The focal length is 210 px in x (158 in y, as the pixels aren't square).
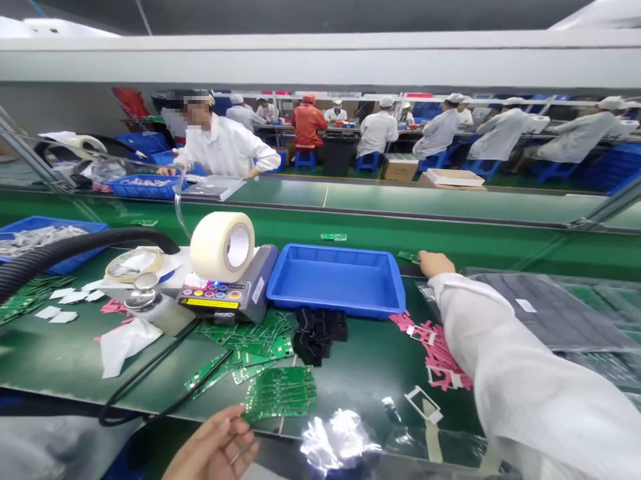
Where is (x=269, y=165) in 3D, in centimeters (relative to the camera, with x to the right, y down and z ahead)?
(-30.0, -58.0, 117.8)

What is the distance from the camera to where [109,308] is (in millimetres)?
387

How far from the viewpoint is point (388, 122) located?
292.2 cm

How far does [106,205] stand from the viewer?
0.99 metres

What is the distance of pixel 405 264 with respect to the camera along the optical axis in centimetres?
58.2

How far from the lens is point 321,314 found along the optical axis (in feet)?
1.30

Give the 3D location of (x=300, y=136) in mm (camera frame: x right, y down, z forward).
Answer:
(-312, -2090, 3075)

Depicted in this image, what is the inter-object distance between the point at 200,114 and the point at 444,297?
1342mm

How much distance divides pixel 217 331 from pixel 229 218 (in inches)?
11.01

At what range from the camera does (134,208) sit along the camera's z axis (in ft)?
3.04

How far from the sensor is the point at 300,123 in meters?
2.99

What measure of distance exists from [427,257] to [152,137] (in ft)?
15.45

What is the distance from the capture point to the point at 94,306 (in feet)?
1.35

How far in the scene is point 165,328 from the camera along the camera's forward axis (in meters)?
0.34

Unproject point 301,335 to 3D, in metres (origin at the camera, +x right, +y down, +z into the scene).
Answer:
(-0.033, 0.215, 0.355)

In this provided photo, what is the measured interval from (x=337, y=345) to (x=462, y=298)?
0.23 m
